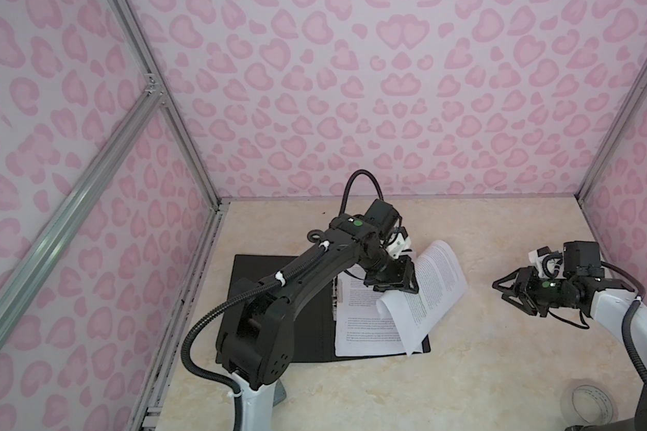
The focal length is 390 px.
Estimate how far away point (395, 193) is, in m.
1.262
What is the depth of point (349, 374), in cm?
87.9
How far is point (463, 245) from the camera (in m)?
1.120
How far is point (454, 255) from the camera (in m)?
0.998
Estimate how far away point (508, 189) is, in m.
1.257
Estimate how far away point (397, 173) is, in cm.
120.0
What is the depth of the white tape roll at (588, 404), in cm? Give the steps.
Edge pixels: (560, 404), (616, 404)
Real span ≈ 11.6 cm
Span in pixels = 616 − 560 = 56 px
Depth = focal length × real span / span in pixels = 390 × 11.6 / 56 = 80.8 cm
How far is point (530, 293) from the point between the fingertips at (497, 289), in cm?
10.6
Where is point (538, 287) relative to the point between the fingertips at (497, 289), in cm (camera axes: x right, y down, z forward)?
5.3, -2.0, -9.8
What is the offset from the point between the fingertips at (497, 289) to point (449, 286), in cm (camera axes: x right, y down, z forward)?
-9.7, 0.2, 7.1
